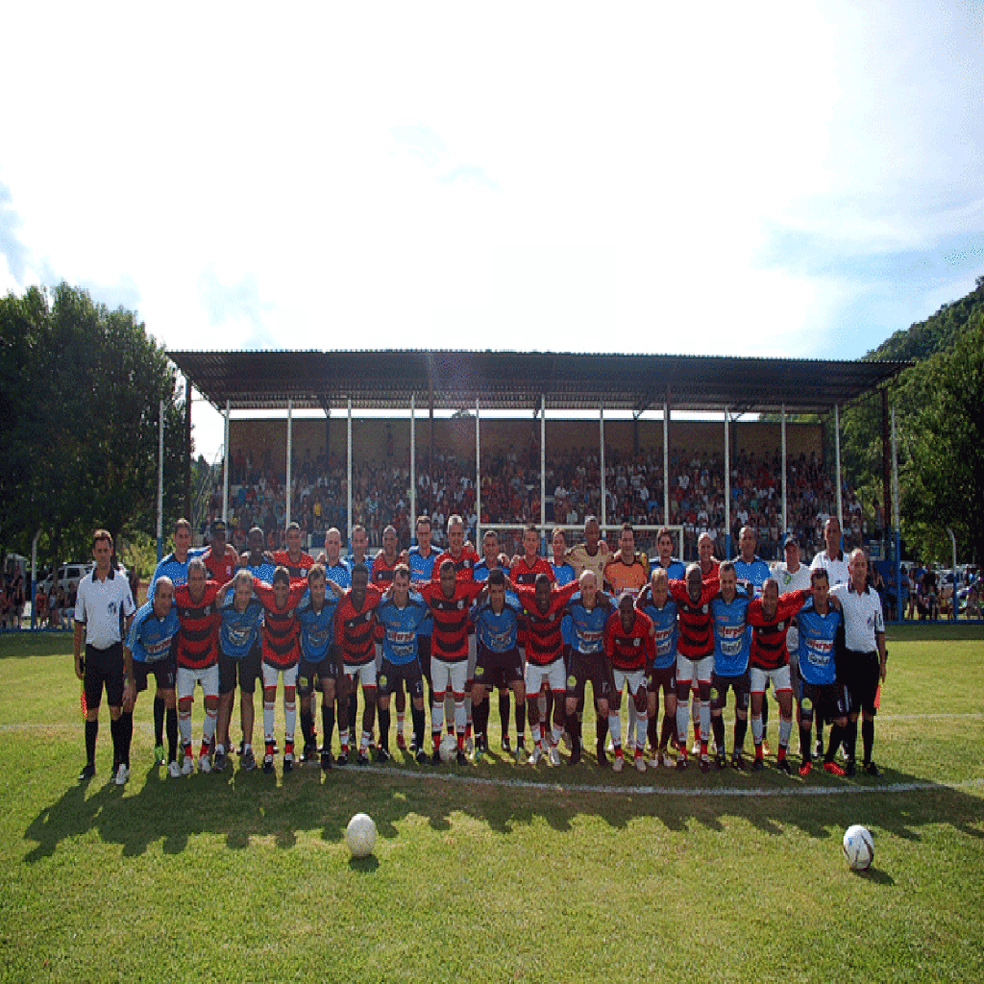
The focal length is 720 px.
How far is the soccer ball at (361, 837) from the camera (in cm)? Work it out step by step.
Edges: (361, 813), (361, 856)
Actual size ≈ 31.1 cm
Size in the image = 856 - 813 = 43 px
Depth = focal length × actual size / size in the image = 720 × 31.1 / 43 = 520.7 cm
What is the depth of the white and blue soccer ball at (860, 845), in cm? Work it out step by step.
Edges: (858, 824), (858, 871)
Actual size ≈ 32.4 cm
Size in the image = 871 - 824 = 47 px
Depth = focal length × actual size / size in the image = 720 × 32.4 / 47 = 496.3 cm
